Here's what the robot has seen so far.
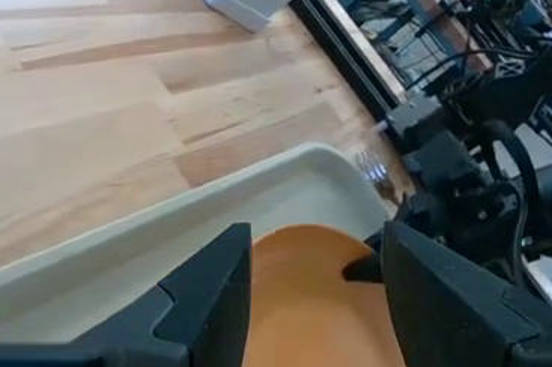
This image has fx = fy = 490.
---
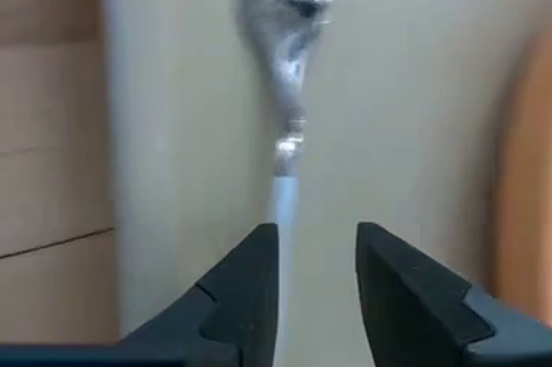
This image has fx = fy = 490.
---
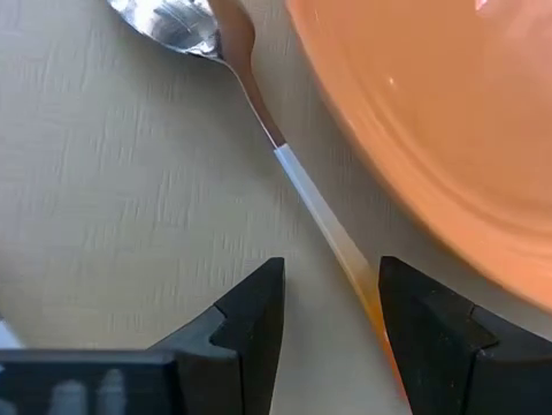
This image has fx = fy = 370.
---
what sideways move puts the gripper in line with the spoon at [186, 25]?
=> 4.1 centimetres left
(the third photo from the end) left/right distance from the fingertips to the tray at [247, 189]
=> 3.6 centimetres left
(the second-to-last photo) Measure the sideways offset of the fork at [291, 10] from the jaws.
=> 0.7 centimetres left
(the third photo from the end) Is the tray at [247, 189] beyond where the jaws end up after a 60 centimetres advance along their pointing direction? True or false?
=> False
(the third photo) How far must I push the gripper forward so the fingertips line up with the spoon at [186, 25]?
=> 1.4 centimetres
